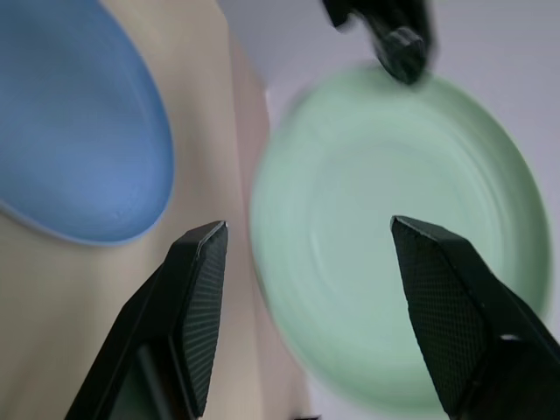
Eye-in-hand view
sensor-to-spot at column 206, row 257 distance (inches) ... 3.0
distance camera to the spot at column 126, row 252 (inches) ... 10.3
measured depth of the spot at column 508, row 296 (inches) ... 2.5
larger camera distance the spot at column 363, row 78 or the spot at column 261, row 248 ... spot at column 363, row 78
the spot at column 284, row 264 or the spot at column 164, row 199 farther away ... spot at column 164, row 199
